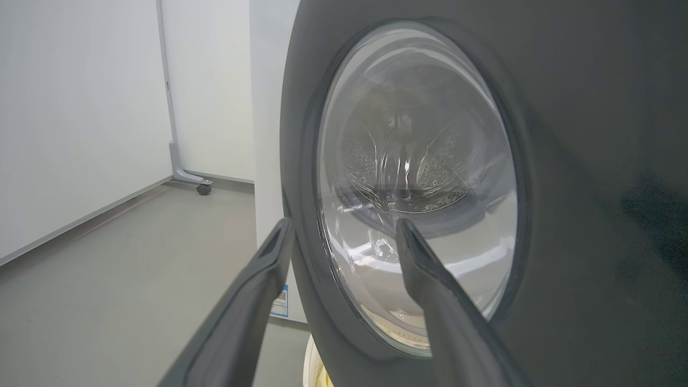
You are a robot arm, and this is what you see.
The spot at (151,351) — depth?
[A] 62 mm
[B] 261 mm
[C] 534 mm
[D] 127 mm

[C] 534 mm

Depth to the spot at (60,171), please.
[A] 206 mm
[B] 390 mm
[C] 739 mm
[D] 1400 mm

[C] 739 mm

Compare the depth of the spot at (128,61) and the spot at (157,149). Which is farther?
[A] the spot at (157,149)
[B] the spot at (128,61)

[A] the spot at (157,149)

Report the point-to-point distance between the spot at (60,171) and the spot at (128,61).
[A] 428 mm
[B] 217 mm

[A] 428 mm

